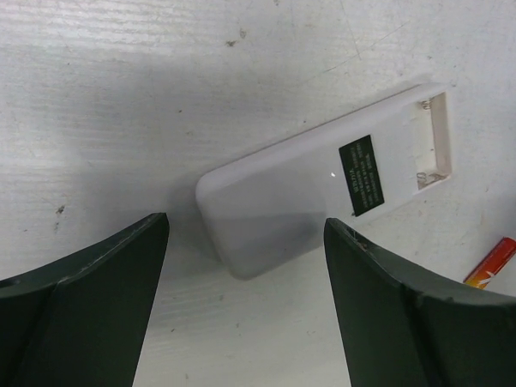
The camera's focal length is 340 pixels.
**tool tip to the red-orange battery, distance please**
180 mm.

